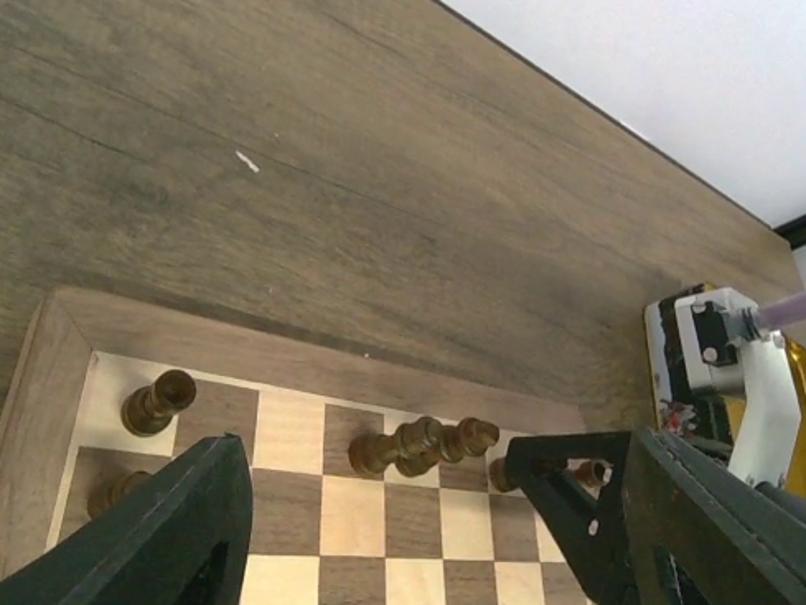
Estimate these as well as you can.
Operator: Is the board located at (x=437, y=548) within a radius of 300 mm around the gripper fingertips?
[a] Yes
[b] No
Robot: [a]
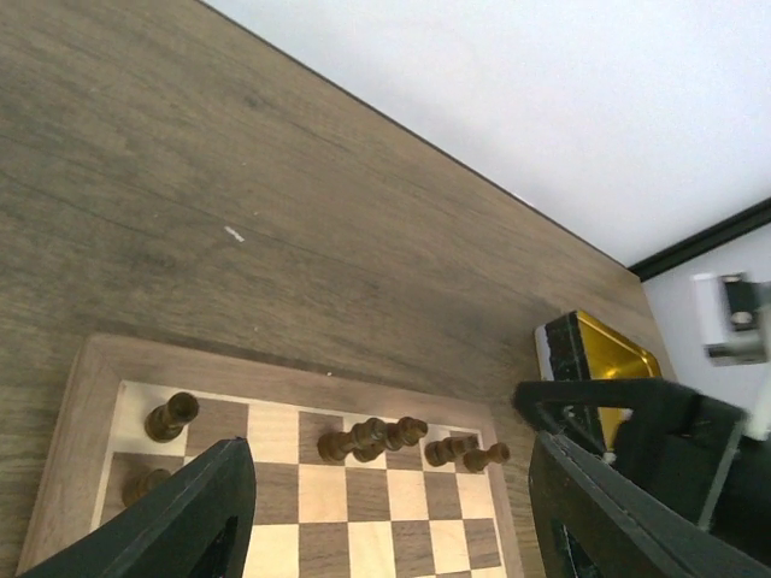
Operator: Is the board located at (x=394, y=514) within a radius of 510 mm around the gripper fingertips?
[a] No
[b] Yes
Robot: [b]
